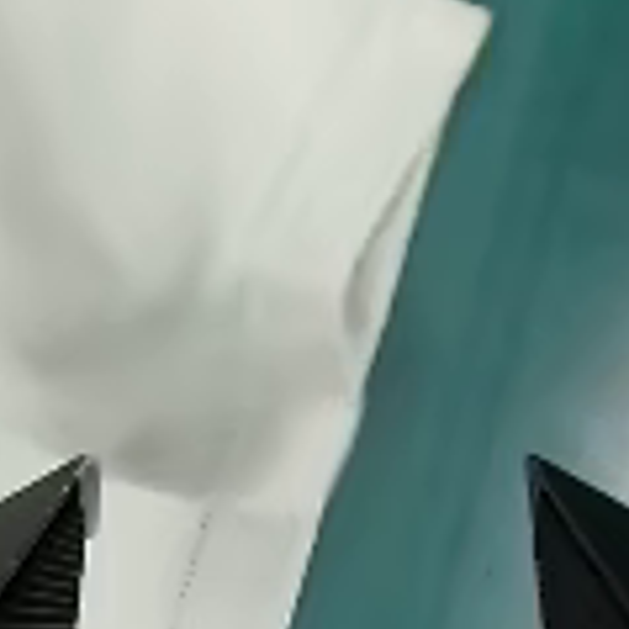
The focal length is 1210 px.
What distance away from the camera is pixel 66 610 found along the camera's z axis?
151mm

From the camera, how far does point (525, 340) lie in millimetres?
295

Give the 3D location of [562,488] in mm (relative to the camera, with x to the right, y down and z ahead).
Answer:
(34, 24, 169)

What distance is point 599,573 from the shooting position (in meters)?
0.148

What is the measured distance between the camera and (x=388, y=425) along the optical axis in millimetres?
288

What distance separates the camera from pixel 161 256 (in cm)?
27.5

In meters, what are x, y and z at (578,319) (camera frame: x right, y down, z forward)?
(0.064, 0.001, 0.298)

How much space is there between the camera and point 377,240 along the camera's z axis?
0.283 m

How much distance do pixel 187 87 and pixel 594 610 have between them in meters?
0.164

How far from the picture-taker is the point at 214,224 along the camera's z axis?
276 mm

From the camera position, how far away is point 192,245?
0.276 metres

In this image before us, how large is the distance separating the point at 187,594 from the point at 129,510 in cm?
2.5

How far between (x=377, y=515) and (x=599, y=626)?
0.144 m

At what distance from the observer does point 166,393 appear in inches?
10.99

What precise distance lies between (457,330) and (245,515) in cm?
6.7

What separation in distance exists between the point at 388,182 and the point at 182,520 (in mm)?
93

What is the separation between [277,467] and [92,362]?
0.165 ft

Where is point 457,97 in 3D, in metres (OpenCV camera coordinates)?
(0.033, -0.051, 0.286)
